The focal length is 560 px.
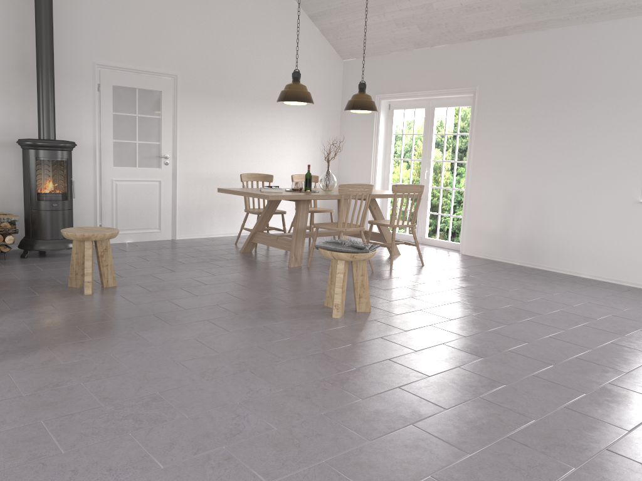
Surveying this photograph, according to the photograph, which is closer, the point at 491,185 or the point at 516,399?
the point at 516,399

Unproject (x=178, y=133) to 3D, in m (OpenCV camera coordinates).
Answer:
(-1.79, -1.36, 7.02)

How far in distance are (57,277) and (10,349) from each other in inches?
73.4

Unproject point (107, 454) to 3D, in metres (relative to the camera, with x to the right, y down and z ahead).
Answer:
(-0.80, 0.80, 2.07)

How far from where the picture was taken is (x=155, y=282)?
4795 mm

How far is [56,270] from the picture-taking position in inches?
200

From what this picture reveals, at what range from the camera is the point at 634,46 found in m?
5.44

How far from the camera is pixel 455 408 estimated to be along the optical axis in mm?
2601

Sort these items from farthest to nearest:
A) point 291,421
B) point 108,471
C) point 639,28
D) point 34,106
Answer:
point 34,106
point 639,28
point 291,421
point 108,471

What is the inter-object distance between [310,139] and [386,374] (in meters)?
5.89

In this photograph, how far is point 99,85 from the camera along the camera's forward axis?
6326mm

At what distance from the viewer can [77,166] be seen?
6.29 meters

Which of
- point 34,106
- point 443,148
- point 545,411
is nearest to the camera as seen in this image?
point 545,411

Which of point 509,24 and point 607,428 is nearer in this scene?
point 607,428

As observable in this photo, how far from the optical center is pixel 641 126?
17.8 feet

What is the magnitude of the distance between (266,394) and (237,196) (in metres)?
5.30

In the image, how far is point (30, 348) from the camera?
311 cm

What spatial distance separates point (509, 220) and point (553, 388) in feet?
13.0

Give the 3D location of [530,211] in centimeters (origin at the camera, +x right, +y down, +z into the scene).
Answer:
(240, -33, 637)

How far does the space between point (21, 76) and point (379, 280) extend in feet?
14.0

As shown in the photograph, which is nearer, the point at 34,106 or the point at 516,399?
the point at 516,399

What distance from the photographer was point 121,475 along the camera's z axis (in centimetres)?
195

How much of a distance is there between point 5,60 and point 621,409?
20.2 ft
